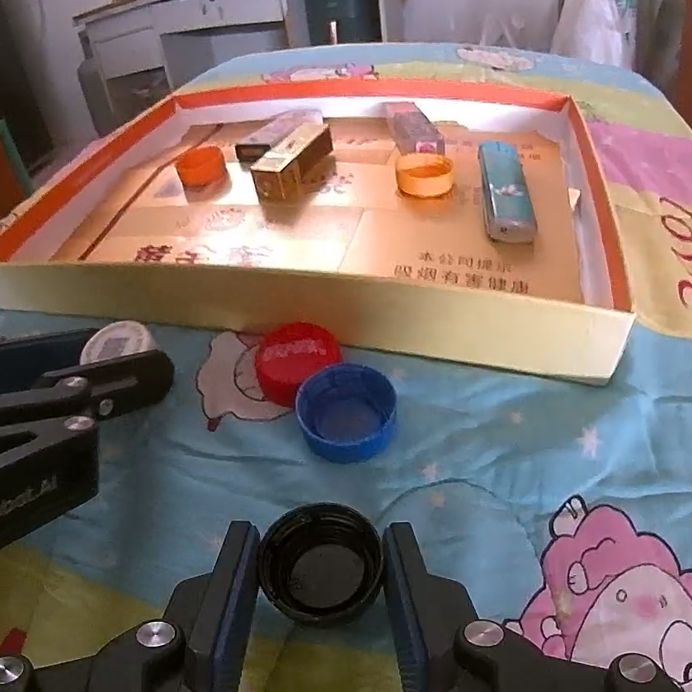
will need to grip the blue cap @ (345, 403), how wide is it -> 3.0 cm.
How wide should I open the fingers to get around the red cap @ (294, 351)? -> 3.0 cm.
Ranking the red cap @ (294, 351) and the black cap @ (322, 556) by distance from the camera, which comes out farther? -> The red cap.
